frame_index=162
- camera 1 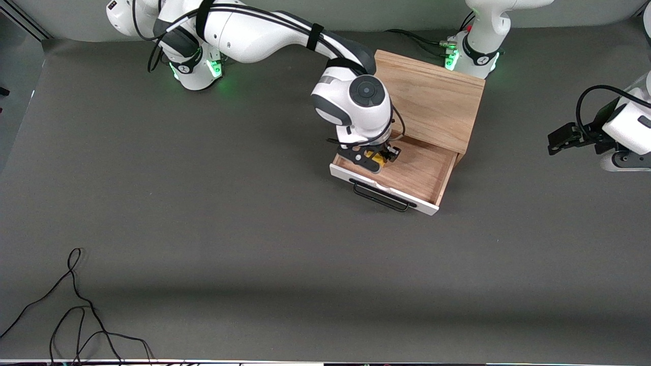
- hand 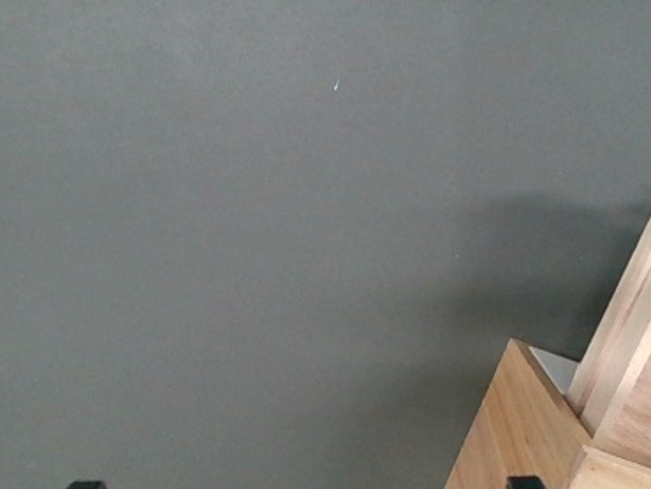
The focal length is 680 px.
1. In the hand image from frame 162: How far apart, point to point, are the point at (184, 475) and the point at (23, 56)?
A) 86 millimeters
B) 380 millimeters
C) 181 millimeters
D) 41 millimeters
B) 380 millimeters
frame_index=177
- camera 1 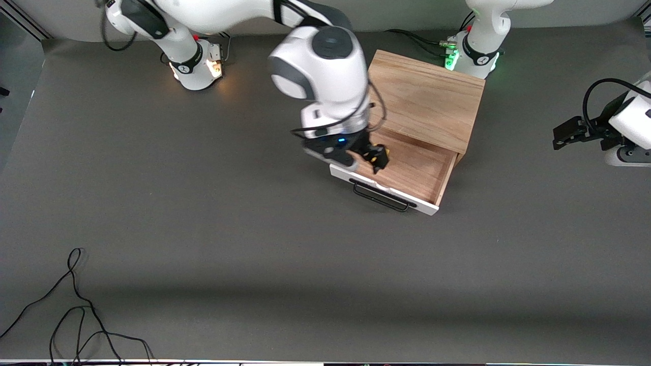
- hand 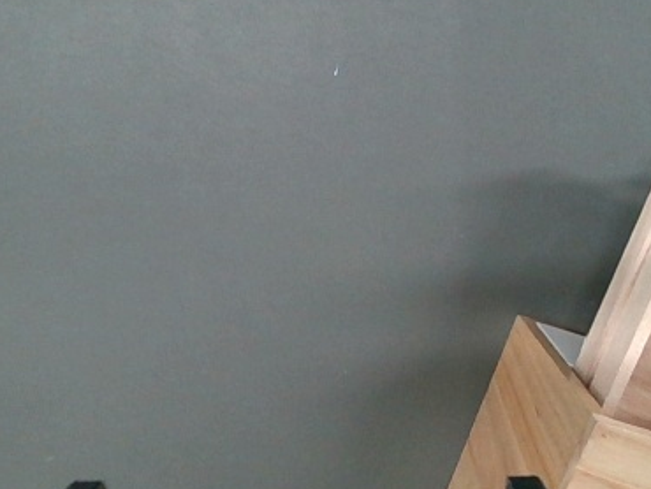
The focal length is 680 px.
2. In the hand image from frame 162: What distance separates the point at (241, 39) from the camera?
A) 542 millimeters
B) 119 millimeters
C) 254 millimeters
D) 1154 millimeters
A) 542 millimeters
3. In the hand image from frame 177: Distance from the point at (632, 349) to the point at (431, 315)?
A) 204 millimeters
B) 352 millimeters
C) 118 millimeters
A) 204 millimeters
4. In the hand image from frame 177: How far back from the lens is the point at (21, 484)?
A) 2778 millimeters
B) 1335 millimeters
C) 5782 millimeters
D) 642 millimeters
D) 642 millimeters
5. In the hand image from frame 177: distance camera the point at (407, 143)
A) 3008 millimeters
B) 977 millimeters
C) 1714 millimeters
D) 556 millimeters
D) 556 millimeters
